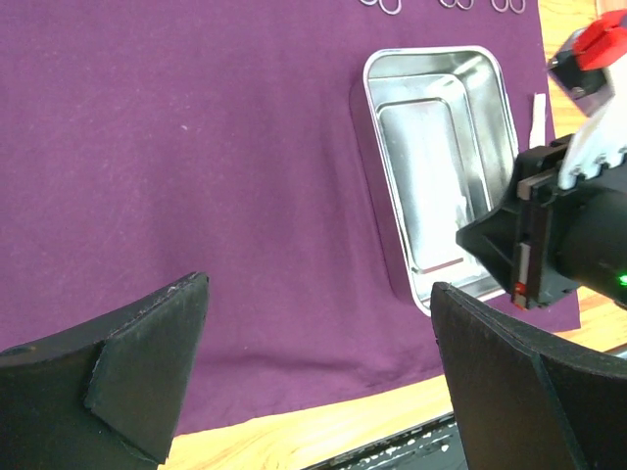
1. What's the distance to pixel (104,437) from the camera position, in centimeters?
It's 8.1 centimeters away.
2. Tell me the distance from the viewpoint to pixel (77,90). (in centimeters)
Depth: 27.9 centimeters.
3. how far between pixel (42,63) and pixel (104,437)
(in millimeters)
~297 millimeters
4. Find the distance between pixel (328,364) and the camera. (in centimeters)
The camera is 33.4 centimeters from pixel (328,364).
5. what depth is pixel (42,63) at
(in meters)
It's about 0.271 meters away.
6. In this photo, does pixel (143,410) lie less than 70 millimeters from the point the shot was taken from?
Nope
